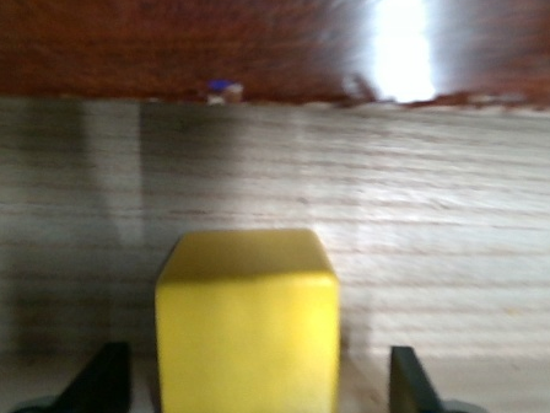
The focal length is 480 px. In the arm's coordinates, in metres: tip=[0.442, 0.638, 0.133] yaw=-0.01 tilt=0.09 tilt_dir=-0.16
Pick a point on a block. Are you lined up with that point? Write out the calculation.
Block: at (246, 333)
Going straight down, the gripper lands at: (264, 360)
Error right in the image ≈ -0.006 m
Error up in the image ≈ 0.025 m
Image right, in the arm's axes = (cos(yaw), sin(yaw)) = (cos(-0.01), sin(-0.01)) = (1.000, -0.010)
Image up, in the arm's axes = (-sin(yaw), cos(yaw)) = (0.010, 1.000)
Move = error right × image right + error up × image up = -0.006 × (1.000, -0.010) + 0.025 × (0.010, 1.000) = (-0.006, 0.025) m
Goal = tip + move = (0.442, 0.638) + (-0.006, 0.025) = (0.436, 0.663) m
Length of the move = √((-0.006)² + 0.025²) = 0.026 m
Lined up (within 0.02 m)? 0.026 ≥ 0.02, so no
